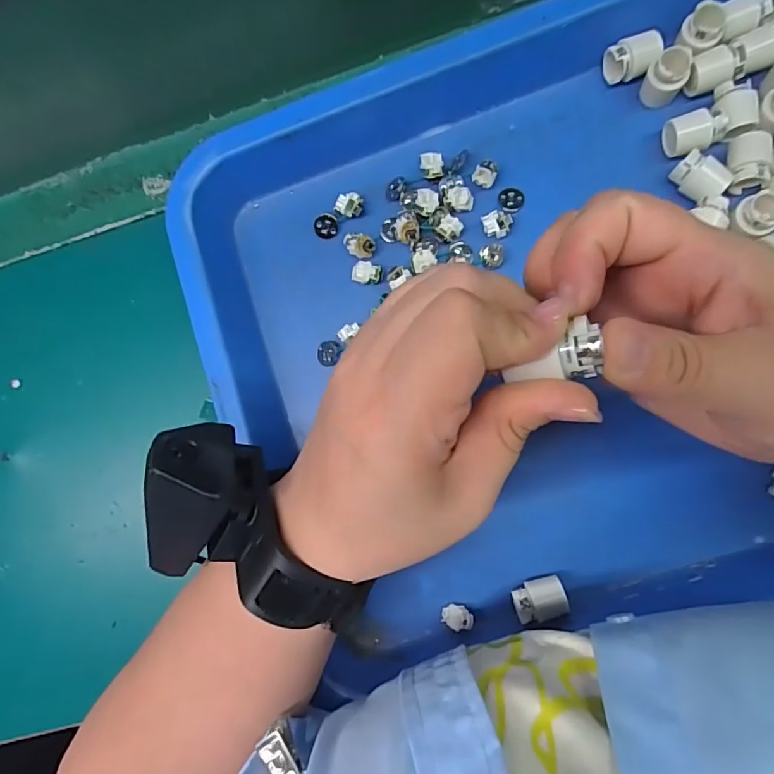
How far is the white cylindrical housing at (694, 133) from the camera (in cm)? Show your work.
Endpoints: (661, 143), (728, 121)
Physical size ~ 3.9 cm
Size in pixels = sqrt((728 - 661)**2 + (143 - 121)**2) = 71 px
Focal length ~ 500 px
Distance = focal length * physical size / size in pixels = 500 * 3.9 / 71 = 27.5 cm
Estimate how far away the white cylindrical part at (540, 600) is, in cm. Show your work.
Endpoints: (515, 609), (565, 591)
Physical size ~ 2.9 cm
Size in pixels = sqrt((565 - 515)**2 + (609 - 591)**2) = 53 px
Distance = focal length * physical size / size in pixels = 500 * 2.9 / 53 = 27.4 cm
